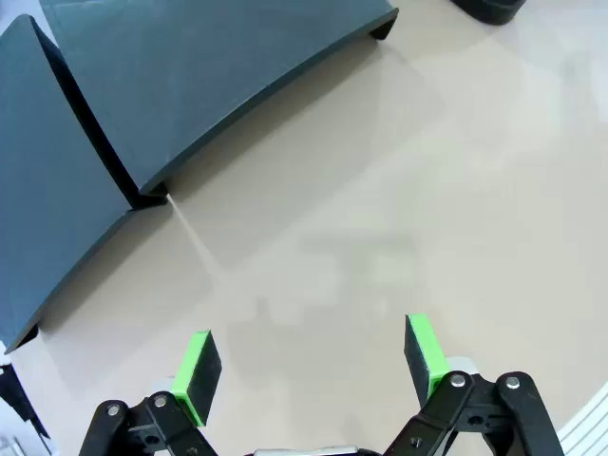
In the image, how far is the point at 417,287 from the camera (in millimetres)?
236

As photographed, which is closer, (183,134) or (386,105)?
(183,134)

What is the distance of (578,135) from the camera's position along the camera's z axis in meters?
0.225

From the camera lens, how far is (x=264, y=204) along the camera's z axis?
0.258 meters

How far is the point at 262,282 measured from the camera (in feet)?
0.828

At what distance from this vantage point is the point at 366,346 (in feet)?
0.779

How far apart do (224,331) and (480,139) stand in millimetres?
247

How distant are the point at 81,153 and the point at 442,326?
28.5 centimetres

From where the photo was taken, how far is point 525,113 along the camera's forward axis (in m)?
0.234

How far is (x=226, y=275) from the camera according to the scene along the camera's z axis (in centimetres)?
25.7

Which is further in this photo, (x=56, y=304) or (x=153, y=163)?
(x=56, y=304)

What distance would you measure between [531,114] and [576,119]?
0.051 m

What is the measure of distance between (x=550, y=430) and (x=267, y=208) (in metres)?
0.225

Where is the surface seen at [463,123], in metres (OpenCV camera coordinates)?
(0.122, -0.085, 0.242)

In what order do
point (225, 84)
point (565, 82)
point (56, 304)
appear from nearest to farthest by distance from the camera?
point (225, 84) → point (565, 82) → point (56, 304)

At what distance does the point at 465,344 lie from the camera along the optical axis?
0.743 ft

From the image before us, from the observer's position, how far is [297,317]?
9.70 inches

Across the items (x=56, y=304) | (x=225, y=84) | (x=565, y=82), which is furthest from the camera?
(x=56, y=304)

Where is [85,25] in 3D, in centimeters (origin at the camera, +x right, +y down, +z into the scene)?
(-16.9, -16.0, 19.2)

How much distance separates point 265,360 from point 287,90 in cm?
21.2

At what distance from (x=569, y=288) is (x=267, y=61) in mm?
279

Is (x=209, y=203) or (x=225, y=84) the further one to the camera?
(x=209, y=203)

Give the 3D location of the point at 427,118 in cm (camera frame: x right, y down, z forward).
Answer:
(9.3, -8.8, 24.6)
